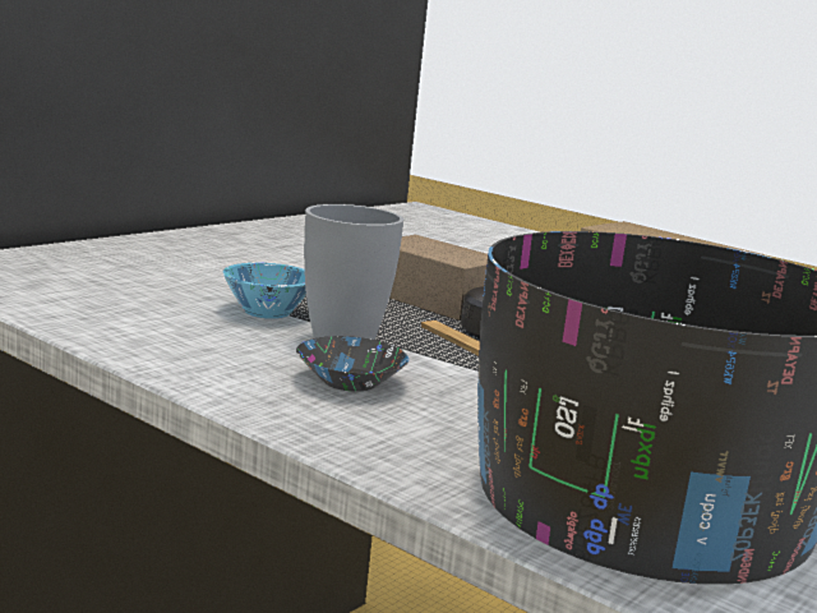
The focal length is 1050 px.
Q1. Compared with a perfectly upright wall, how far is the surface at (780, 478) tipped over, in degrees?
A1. 5

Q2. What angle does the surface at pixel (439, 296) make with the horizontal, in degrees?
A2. 90

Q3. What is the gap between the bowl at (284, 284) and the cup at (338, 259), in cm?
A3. 2.0

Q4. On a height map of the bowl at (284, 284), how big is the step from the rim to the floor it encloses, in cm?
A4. 3.0

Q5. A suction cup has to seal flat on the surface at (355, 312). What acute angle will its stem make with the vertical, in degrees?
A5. 79

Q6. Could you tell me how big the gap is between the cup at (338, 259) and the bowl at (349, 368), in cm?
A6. 2.5

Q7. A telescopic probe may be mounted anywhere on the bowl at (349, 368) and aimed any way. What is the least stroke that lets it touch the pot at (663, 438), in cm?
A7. 10.1

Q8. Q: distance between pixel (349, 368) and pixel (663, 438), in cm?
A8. 35.4

